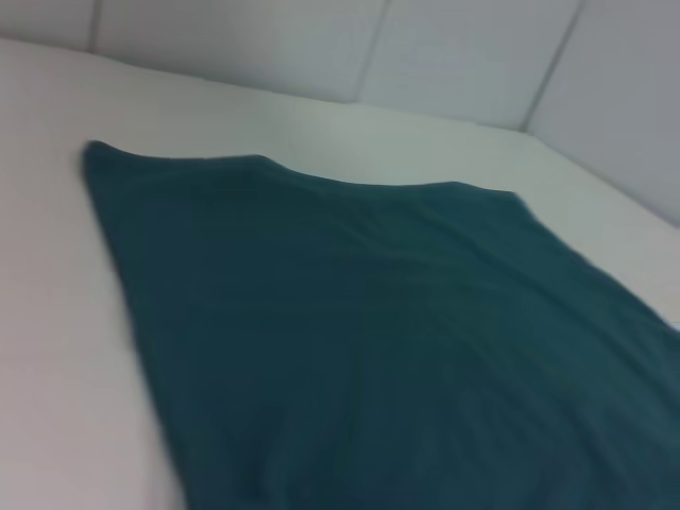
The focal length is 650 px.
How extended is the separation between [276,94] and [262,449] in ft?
2.187

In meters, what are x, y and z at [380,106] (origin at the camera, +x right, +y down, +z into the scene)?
(0.075, -0.239, 1.014)

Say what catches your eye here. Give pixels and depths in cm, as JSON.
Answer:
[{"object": "shirt", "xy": [371, 351], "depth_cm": 42.8}]

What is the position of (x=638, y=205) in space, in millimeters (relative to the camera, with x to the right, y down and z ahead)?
(457, -81, 980)

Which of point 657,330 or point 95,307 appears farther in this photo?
point 657,330

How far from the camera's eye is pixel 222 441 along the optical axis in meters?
0.323

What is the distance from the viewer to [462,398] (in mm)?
413

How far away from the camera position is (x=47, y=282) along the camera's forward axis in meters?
0.393

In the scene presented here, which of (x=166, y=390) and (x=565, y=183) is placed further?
(x=565, y=183)

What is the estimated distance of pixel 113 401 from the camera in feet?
1.070

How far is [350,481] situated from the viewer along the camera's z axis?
1.062 ft

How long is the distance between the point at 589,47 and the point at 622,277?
1.754 feet

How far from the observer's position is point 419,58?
3.261 feet

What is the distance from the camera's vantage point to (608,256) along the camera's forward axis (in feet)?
2.453

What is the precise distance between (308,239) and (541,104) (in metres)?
0.768

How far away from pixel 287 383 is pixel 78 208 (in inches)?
8.64

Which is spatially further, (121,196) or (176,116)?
(176,116)

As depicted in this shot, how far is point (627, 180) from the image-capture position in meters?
1.015
